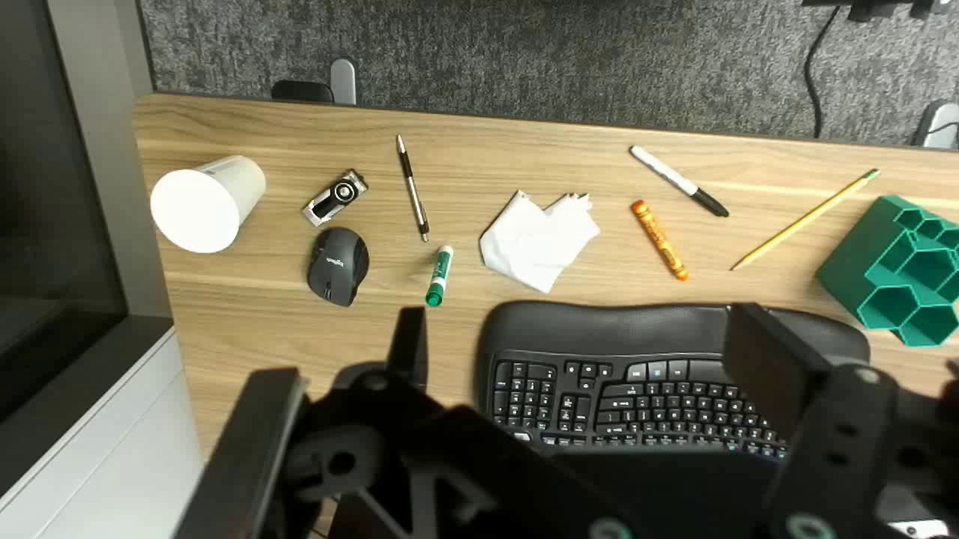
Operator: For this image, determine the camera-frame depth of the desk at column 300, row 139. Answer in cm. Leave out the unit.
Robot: 62
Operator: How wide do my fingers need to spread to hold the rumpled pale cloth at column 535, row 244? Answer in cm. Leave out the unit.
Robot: 11
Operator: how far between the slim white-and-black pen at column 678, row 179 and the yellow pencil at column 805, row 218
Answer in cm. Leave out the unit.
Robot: 16
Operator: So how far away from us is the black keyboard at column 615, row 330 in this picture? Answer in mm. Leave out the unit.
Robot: 686
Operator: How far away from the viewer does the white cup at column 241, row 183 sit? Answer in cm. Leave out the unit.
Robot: 58
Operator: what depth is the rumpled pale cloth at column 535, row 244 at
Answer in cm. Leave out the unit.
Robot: 66
